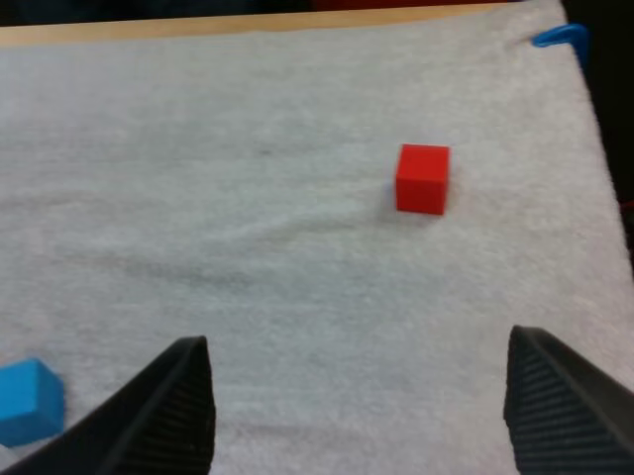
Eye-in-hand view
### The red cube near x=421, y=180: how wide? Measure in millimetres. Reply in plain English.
A grasp on the red cube near x=421, y=180 requires a jaw opening of about 41 mm.

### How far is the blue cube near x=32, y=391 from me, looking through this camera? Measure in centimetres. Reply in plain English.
Along the camera's viewing axis, the blue cube near x=32, y=391 is 41.2 cm out.

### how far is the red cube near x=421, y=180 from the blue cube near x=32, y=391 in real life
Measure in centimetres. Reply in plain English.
Going straight from the blue cube near x=32, y=391 to the red cube near x=421, y=180 covers 31.9 cm.

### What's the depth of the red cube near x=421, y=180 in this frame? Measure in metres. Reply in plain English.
In camera coordinates, the red cube near x=421, y=180 has a depth of 0.475 m.

